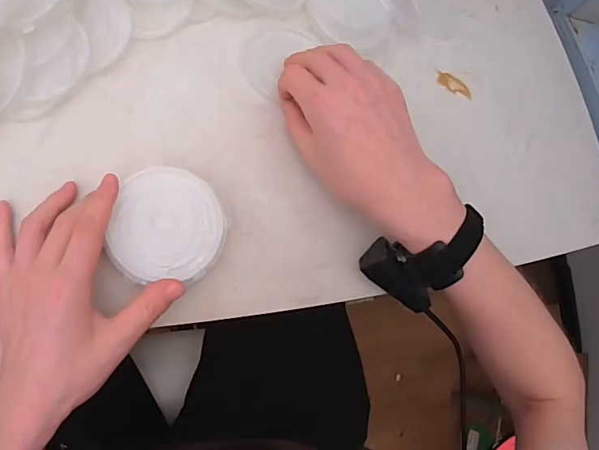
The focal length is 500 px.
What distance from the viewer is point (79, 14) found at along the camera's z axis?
1.208 feet

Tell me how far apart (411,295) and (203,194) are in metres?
0.192

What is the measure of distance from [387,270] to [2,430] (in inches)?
12.53

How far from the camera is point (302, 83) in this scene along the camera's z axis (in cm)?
38.5

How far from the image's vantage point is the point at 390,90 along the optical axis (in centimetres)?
38.5

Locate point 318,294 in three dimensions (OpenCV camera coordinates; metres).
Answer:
(0.016, 0.057, 0.410)

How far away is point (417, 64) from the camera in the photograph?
1.680 ft

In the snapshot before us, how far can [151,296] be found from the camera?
0.327 meters

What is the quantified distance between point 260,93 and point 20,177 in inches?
8.76

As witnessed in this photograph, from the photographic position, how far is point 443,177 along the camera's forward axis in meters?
0.376

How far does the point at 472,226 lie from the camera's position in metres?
0.382

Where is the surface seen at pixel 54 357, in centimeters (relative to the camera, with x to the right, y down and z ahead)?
(-15.4, 8.9, 28.4)

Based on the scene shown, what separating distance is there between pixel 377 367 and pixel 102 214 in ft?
3.326

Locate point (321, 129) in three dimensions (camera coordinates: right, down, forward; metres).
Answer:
(0.018, -0.071, 0.372)

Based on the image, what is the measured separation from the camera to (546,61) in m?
0.607

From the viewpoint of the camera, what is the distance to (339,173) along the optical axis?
1.250 ft

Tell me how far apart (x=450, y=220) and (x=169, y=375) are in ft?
1.411
